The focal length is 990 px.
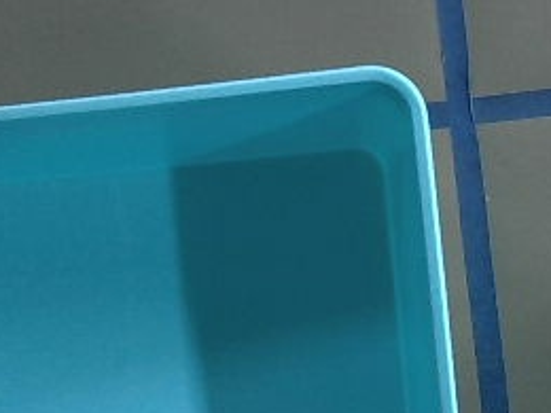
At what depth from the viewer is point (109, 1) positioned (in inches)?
14.83

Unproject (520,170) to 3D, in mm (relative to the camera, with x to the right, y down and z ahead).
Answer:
(90, -13, 359)

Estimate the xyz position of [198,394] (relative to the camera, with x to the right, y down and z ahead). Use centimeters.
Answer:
(-2.8, 7.0, 36.5)

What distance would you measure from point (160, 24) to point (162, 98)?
112 millimetres

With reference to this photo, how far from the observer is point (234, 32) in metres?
0.37

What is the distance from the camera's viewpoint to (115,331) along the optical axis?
1.211 feet

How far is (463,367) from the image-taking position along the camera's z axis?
1.175 ft

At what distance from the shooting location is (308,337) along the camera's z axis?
1.189 feet

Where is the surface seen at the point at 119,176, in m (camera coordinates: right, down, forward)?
(-0.058, -0.011, 0.372)

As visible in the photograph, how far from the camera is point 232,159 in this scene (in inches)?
14.37

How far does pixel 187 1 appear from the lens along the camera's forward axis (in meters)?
0.37

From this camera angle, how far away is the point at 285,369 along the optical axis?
36.3cm

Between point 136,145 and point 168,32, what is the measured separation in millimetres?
65

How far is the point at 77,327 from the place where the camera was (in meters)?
0.37

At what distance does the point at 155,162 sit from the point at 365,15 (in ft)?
0.31
